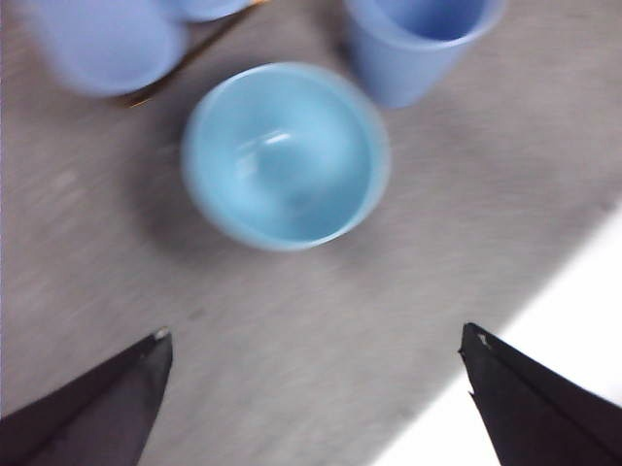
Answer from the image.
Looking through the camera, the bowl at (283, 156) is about 12.5 inches away.
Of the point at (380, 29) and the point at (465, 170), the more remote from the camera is the point at (465, 170).
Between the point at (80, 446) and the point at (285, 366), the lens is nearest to the point at (80, 446).
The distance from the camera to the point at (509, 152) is 13.3 inches.
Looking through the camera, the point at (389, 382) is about 12.1 inches away.
